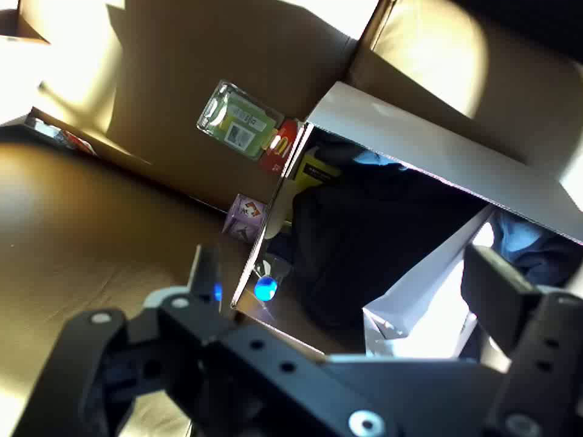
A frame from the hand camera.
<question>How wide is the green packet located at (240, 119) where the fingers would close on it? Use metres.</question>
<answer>0.088 m</answer>
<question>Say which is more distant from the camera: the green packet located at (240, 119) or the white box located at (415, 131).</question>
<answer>The green packet</answer>
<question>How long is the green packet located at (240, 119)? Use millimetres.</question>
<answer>125 mm</answer>
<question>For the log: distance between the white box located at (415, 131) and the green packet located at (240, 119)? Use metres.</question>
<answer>0.284 m</answer>
